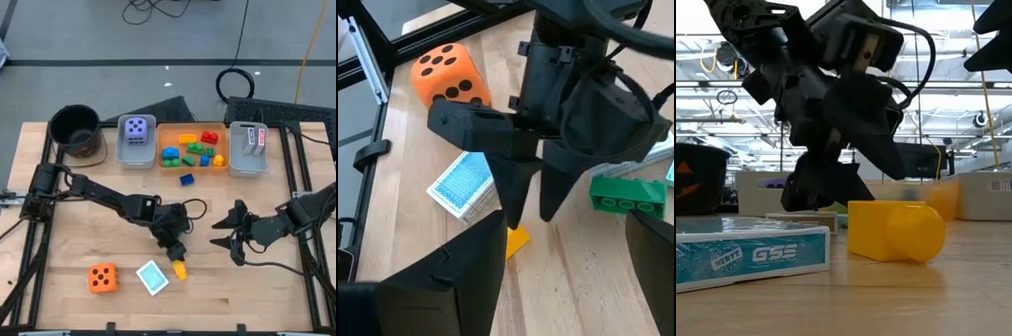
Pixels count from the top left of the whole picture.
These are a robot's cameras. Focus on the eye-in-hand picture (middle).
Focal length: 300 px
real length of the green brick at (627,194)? ~0.062 meters
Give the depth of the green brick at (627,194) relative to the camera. ~0.257 meters
